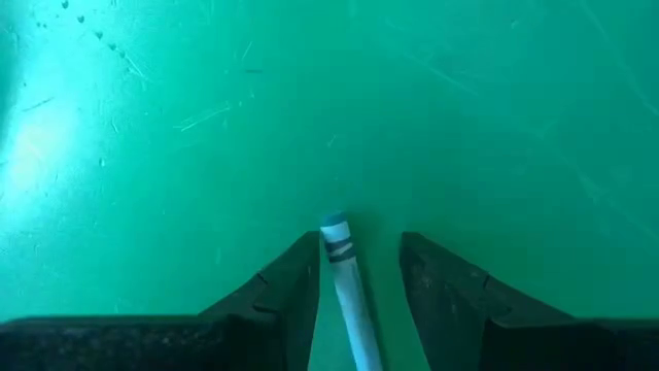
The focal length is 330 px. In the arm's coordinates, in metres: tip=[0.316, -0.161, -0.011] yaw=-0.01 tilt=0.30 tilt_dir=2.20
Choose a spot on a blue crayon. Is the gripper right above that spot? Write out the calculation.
Blue crayon: pixel (345, 283)
Going straight down, the gripper lands at: (363, 246)
Offset right in the image ≈ -0.005 m
Offset up in the image ≈ -0.010 m
Image right, in the arm's axes = (cos(yaw), sin(yaw)) = (cos(-0.01), sin(-0.01)) = (1.000, -0.010)
Image up, in the arm's axes = (-sin(yaw), cos(yaw)) = (0.010, 1.000)
Move = offset right × image right + offset up × image up = -0.005 × (1.000, -0.010) + (-0.010) × (0.010, 1.000) = (-0.005, -0.010) m
Target = tip + move = (0.316, -0.161) + (-0.005, -0.010) = (0.311, -0.171) m
Distance to move = √((-0.005)² + (-0.010)²) = 0.011 m
Lined up (within 0.02 m)? 0.011 < 0.02, so yes
